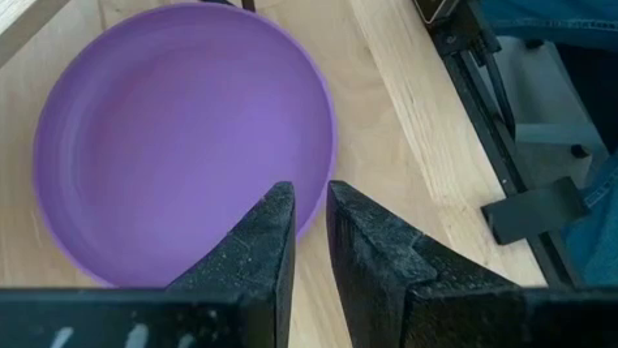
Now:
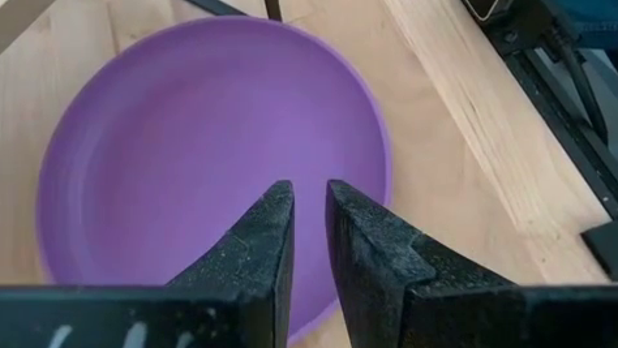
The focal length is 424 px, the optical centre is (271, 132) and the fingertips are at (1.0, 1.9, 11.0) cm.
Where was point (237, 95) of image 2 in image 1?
[213, 77]
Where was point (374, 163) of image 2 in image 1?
[324, 144]
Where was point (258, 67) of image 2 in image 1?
[232, 52]
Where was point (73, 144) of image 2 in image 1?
[65, 113]
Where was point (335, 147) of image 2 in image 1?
[294, 130]
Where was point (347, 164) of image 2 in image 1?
[304, 147]
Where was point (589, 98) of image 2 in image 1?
[503, 99]
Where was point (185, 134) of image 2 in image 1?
[165, 109]
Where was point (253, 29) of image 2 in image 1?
[230, 18]
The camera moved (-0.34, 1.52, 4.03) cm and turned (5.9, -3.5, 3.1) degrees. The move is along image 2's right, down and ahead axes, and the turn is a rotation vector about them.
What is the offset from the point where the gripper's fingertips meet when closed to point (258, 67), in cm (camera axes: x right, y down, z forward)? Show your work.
Match in image 1: (232, 52)
Lens distortion: small
Corrected for the turn = (232, 52) rotated by (-5.9, 3.5, -3.1) degrees = (255, 98)
Disparity in y = 98 - 67 = 31 px
Pixels from centre = 98 - 132 = -34 px
Depth = (focal length * move down - pixels from centre * move ahead) / disparity = (424 * 1.52 - (-34) * 4.03) / 31 = (644.48 - (-137.02)) / 31 = 781.5 / 31 = 25.2 cm
Right of the camera = (x - centre x) * depth / focal length = (258 - 271) * 25.2 / 424 = -0.8 cm
Down from the camera = (y - centre y) * depth / focal length = (67 - 132) * 25.2 / 424 = -3.9 cm
From the fingertips = (right, down, depth) - fingertips = (-0.8, -3.9, 25.2) - (1.0, 1.9, 11.0) = (-1.8, -5.8, 14.2) cm
Between the fingers? no
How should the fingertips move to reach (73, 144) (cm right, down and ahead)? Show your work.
Match in image 1: (65, 113)
Lens distortion: small
Corrected for the turn = (65, 113) rotated by (-5.9, 3.5, -3.1) degrees = (96, 167)
Disparity in x = 96 - 73 = 23 px
Pixels from centre = 96 - 271 = -175 px
Depth = (focal length * move right - pixels from centre * move ahead) / disparity = (424 * (-0.34) - (-175) * 4.03) / 23 = (-144.16 - (-705.25)) / 23 = 561.09 / 23 = 24.4 cm
Right of the camera = (x - centre x) * depth / focal length = (73 - 271) * 24.4 / 424 = -11.4 cm
Down from the camera = (y - centre y) * depth / focal length = (144 - 132) * 24.4 / 424 = 0.7 cm
From the fingertips = (right, down, depth) - fingertips = (-11.4, 0.7, 24.4) - (1.0, 1.9, 11.0) = (-12.4, -1.2, 13.4) cm
Between the fingers? no
